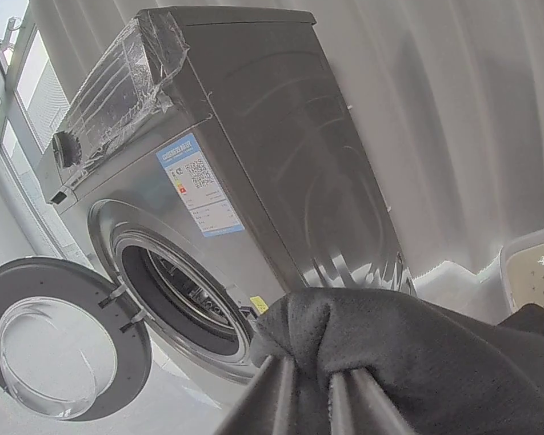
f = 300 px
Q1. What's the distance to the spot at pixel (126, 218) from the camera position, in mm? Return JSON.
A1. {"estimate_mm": 460}

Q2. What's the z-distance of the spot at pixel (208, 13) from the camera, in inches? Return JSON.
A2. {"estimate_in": 11.2}

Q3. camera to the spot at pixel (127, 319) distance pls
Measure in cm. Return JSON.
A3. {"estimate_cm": 64.2}

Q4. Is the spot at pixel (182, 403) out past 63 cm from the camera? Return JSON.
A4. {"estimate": true}

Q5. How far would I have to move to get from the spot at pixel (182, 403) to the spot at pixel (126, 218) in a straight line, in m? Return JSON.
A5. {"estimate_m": 0.807}

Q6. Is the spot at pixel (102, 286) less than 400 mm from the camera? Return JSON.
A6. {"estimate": false}

